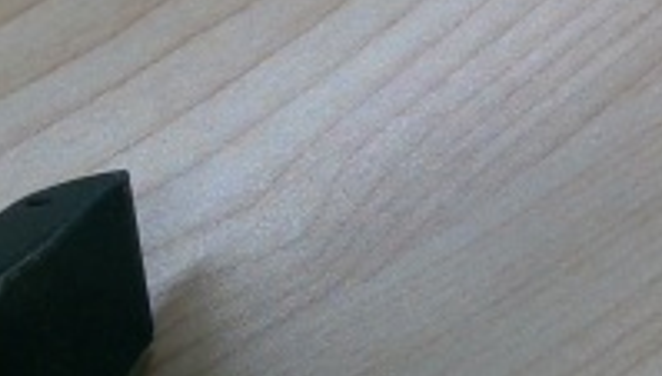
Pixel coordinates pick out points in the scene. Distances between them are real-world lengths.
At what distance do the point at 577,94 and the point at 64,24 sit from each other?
0.12 m

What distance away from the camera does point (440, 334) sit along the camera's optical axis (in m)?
0.13

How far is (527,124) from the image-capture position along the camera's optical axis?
151mm

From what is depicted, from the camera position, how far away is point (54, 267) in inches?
3.28

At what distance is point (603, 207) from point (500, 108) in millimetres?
31

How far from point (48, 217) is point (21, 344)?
0.02 meters

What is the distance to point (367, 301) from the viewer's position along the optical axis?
0.14 metres

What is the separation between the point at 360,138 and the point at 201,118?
0.04 meters

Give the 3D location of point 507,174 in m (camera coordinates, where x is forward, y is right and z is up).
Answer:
(0.146, 0.037, 0.003)

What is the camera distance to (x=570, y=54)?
157 millimetres

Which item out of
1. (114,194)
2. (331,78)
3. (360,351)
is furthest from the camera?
(331,78)

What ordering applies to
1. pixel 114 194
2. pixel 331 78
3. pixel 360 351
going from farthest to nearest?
pixel 331 78 → pixel 360 351 → pixel 114 194

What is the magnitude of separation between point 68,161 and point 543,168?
0.10m

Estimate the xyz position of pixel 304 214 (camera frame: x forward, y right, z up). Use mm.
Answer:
(148, -5, -5)

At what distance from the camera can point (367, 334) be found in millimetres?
136

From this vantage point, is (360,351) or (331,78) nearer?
(360,351)

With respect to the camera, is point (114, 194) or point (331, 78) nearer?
point (114, 194)

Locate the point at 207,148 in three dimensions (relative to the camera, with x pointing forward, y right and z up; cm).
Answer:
(15.7, -2.5, 0.8)

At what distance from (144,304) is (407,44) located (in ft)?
0.28

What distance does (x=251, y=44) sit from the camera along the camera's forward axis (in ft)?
0.55

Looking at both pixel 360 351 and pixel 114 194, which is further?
pixel 360 351

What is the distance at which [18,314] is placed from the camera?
3.04 inches

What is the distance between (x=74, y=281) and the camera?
8.7 cm
